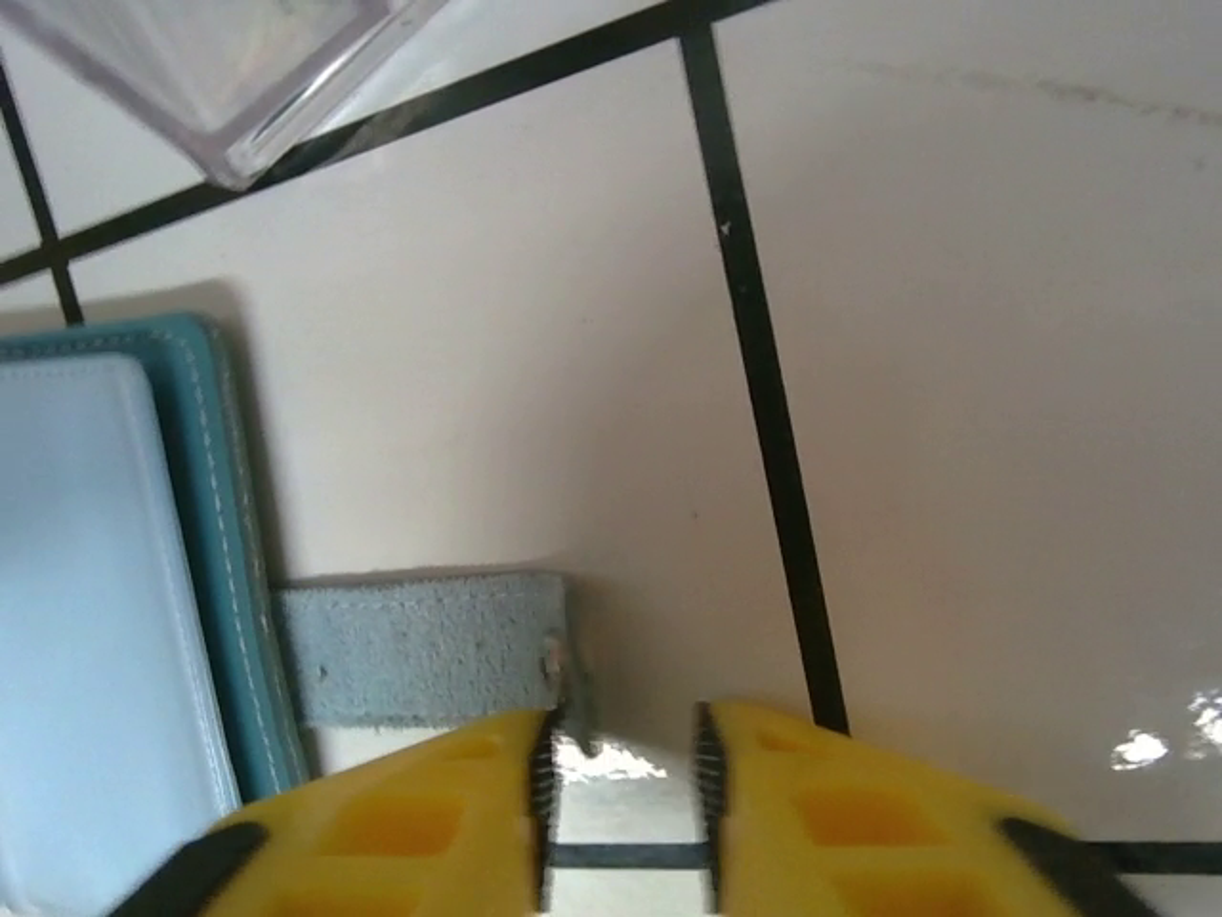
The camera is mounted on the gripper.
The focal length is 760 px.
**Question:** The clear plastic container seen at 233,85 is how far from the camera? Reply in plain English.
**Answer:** Approximately 9.8 cm.

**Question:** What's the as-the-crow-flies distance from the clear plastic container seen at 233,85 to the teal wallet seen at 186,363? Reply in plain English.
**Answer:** About 3.7 cm apart.

